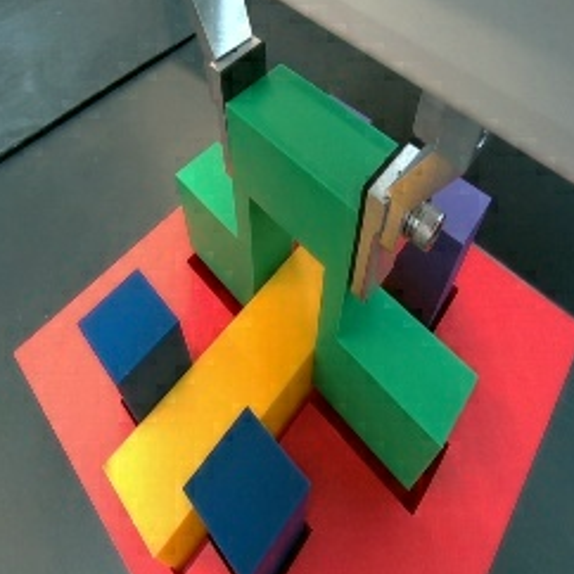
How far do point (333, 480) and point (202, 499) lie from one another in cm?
7.7

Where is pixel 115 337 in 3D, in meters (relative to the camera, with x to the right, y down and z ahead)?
(-0.067, 0.015, 0.143)

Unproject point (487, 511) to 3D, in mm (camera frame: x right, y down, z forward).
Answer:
(91, 76, 167)

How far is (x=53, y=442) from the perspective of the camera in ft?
0.768

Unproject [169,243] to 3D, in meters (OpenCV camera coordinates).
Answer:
(-0.076, -0.021, 0.239)

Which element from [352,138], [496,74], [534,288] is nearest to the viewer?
[496,74]

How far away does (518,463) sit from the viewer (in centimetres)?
17.7

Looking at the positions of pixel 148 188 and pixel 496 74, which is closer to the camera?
pixel 496 74

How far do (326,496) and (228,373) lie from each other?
62 millimetres

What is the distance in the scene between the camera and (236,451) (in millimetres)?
122

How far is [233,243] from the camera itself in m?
0.185

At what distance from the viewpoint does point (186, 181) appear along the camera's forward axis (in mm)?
197

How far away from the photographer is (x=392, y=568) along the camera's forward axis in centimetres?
15.7

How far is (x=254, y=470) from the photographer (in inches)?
4.73

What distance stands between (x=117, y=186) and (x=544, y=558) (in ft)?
1.237

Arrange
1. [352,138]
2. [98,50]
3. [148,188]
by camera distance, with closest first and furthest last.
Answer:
[352,138] < [148,188] < [98,50]

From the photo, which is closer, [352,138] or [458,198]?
[352,138]

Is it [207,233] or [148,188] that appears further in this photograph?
[148,188]

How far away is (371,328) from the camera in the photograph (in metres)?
0.157

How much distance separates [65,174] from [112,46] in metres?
0.133

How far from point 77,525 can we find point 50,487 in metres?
0.027

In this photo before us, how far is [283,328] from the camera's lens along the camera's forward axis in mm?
177

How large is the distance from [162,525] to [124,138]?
0.315 metres
